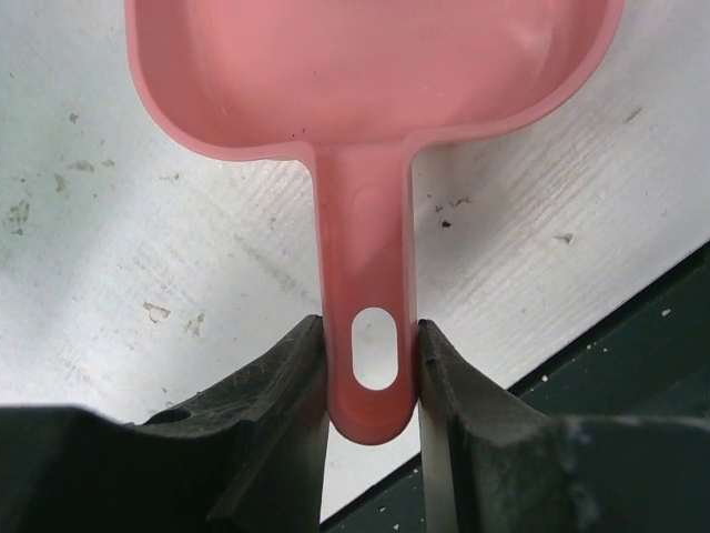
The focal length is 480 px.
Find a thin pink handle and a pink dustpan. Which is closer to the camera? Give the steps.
Thin pink handle: pixel (363, 172), depth: about 13.1 cm
Pink dustpan: pixel (334, 83), depth: about 16.1 cm
Compare the depths: 13.1 < 16.1
Closer: thin pink handle
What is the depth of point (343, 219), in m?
0.133
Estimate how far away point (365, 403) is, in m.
0.127
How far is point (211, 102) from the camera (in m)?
0.161
